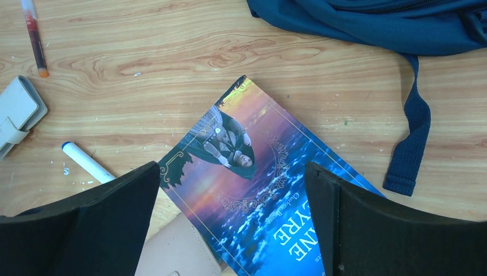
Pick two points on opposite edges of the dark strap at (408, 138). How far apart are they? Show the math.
Actual span ~ 12.5 cm
Edges: (401, 193), (418, 64)
Apparent span = sqrt((418 - 401)**2 + (193 - 64)**2) = 130 px
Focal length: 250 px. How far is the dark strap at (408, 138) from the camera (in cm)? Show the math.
Distance = focal length * actual span / apparent span = 250 * 12.5 / 130 = 24.0 cm
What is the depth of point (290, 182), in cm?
23.6
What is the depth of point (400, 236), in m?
0.06
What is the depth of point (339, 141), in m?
0.26
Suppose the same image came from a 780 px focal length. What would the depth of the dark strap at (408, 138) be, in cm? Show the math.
Distance = focal length * actual span / apparent span = 780 * 12.5 / 130 = 75.0 cm
